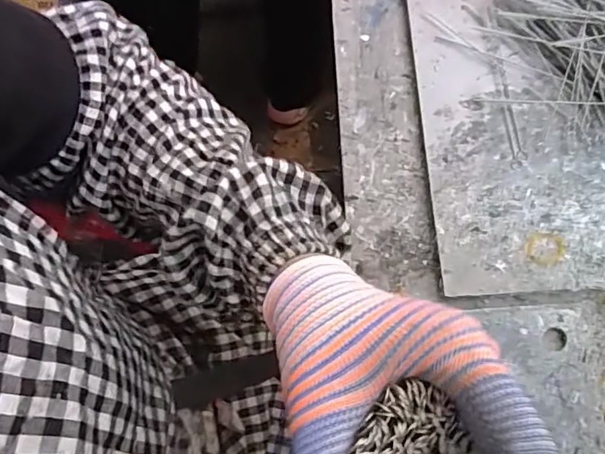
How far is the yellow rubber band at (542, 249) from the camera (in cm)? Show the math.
Edges: (524, 249), (565, 249)
Real size ≈ 3.5 cm
Size in the image = 565 - 524 = 41 px
Focal length ≈ 510 px
Depth = focal length × real size / size in the image = 510 × 3.5 / 41 = 43.5 cm
